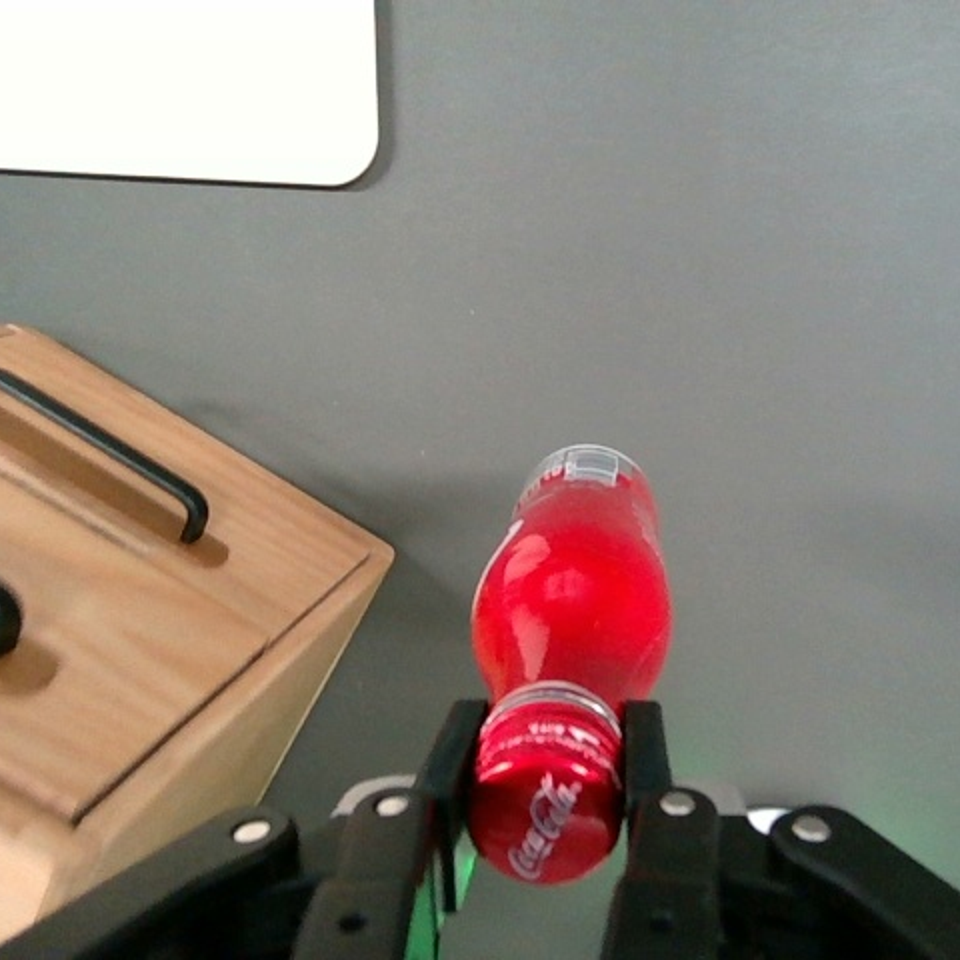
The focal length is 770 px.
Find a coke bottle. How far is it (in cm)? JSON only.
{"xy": [573, 611], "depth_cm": 17.4}
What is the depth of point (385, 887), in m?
0.087
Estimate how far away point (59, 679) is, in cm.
35.2
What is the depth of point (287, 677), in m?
0.455
